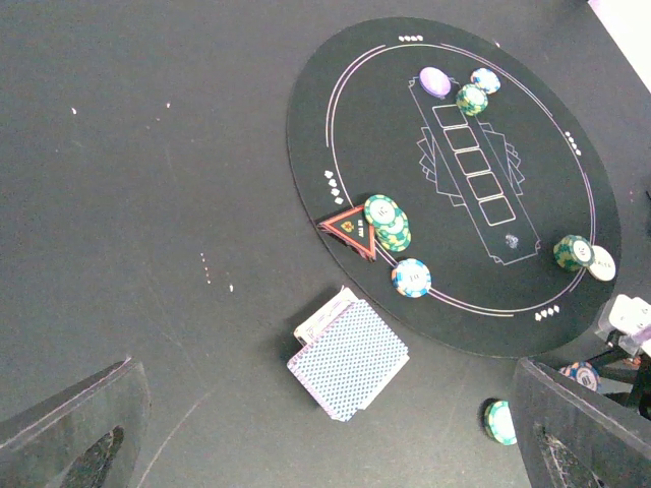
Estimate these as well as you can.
- the spot at (441, 81) distance to camera (centimeters): 54.3
- proximity winner the spot at (552, 94) vs the spot at (359, 329): spot at (359, 329)
- distance camera to the spot at (450, 168) (centimeters): 49.7
- nearer to lens (the spot at (136, 50) / the spot at (431, 145)): spot at (136, 50)
- direct distance the spot at (136, 50)–the spot at (431, 145) (centimeters): 35.4
